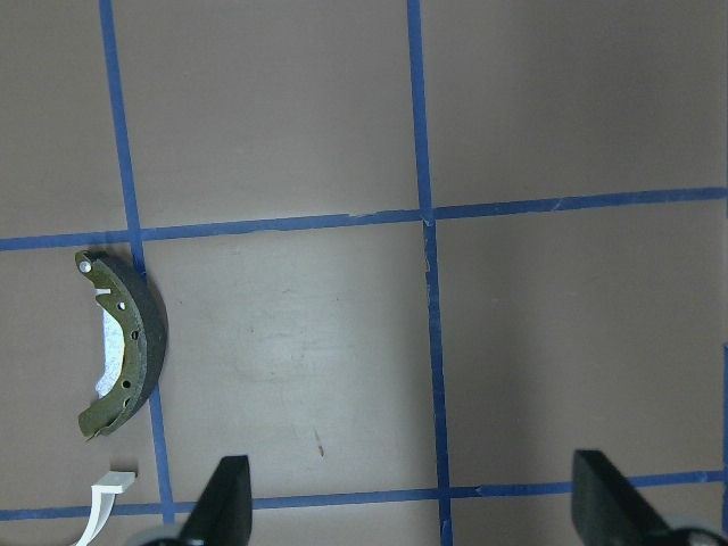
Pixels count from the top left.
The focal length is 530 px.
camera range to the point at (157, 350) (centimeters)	43.3
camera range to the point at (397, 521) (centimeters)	45.8
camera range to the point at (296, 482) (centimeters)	45.6
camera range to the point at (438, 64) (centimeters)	41.0
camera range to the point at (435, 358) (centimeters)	43.9
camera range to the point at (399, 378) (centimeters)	44.2
